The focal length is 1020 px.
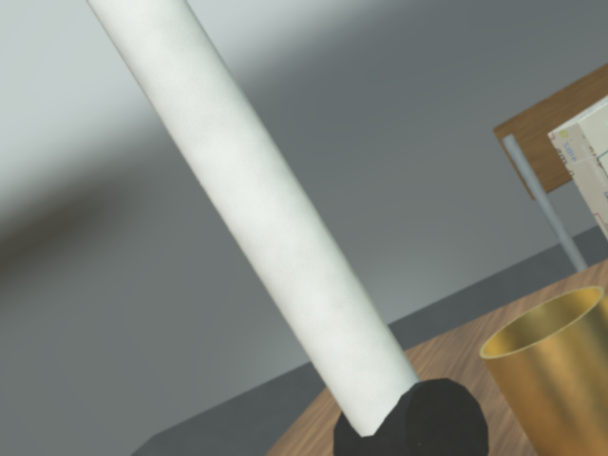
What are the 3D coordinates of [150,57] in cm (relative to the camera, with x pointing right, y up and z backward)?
(-7.2, 8.0, -47.7)

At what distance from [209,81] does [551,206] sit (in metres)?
1.904

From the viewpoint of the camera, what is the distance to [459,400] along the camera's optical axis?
49.8 cm

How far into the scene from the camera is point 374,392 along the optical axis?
488mm

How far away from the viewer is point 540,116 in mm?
2270

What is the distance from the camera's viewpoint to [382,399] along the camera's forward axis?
1.602 feet

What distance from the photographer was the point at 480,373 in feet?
3.076

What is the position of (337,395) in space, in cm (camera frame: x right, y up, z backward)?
(1.6, -8.2, -49.8)

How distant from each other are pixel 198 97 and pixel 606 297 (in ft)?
0.959

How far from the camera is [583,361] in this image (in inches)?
23.45

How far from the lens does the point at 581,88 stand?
224.6 centimetres

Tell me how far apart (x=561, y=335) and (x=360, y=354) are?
0.164 meters

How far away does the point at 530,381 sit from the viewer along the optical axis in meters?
0.606

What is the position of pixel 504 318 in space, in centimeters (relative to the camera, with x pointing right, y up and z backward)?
(21.4, -9.6, -108.2)

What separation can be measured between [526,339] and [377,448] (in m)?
0.223

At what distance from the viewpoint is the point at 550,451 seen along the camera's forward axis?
61.9 centimetres

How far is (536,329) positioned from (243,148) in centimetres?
29.0

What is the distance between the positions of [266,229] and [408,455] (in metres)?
0.125
